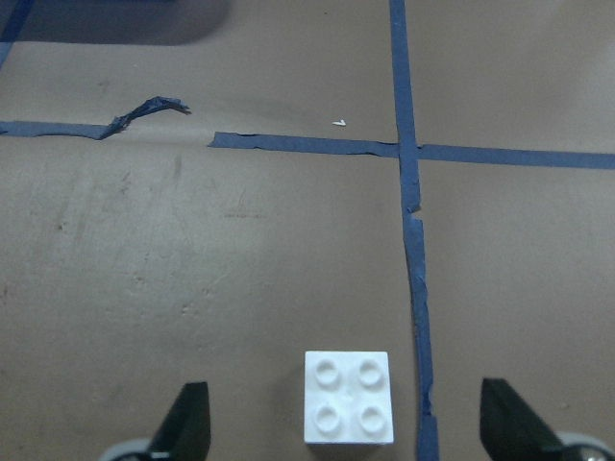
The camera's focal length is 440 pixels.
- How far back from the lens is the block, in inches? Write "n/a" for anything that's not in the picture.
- 6.4 inches
